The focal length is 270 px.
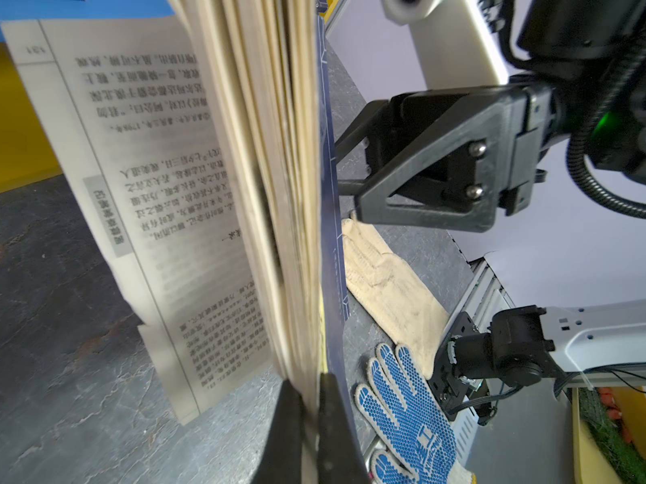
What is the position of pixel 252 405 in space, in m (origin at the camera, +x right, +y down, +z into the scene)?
(-0.071, 0.153, 0.270)

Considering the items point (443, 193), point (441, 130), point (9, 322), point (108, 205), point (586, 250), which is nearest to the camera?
point (108, 205)

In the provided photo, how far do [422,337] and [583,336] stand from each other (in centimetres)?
18.6

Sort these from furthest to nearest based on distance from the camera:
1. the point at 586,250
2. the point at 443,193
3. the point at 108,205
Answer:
the point at 586,250 > the point at 443,193 > the point at 108,205

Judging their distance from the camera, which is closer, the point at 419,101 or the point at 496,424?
the point at 419,101

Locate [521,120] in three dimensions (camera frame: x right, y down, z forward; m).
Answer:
(0.095, -0.055, 0.138)

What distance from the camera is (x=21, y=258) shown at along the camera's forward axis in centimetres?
20.6

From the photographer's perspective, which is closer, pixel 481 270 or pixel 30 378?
pixel 30 378

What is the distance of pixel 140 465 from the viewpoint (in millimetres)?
206

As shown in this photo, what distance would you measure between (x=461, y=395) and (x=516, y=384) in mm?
78

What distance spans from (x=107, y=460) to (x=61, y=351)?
0.09 metres

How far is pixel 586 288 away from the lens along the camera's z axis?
0.64 meters

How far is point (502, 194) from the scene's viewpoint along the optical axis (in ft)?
0.54

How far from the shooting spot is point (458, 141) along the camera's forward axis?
134mm

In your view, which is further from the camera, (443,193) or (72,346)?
(72,346)

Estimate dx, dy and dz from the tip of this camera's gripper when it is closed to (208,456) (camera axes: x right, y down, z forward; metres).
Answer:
(-0.093, 0.126, 0.139)

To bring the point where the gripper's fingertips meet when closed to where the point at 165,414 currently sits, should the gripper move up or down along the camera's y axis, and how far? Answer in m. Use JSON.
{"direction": "down", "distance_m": 0.089}

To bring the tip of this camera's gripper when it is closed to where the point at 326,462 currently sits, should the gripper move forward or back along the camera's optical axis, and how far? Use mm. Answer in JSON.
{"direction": "back", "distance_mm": 35}

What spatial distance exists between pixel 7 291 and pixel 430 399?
48.4 cm

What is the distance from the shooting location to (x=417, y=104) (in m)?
0.17

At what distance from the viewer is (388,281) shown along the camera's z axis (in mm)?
447

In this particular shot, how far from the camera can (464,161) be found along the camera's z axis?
14.6cm

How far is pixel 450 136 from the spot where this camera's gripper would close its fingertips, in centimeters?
12.4

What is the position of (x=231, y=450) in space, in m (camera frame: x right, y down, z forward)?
(-0.085, 0.178, 0.245)

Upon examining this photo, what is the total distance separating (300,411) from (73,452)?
229 millimetres

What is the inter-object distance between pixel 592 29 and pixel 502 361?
37.4 centimetres

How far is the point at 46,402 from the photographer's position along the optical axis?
0.19m
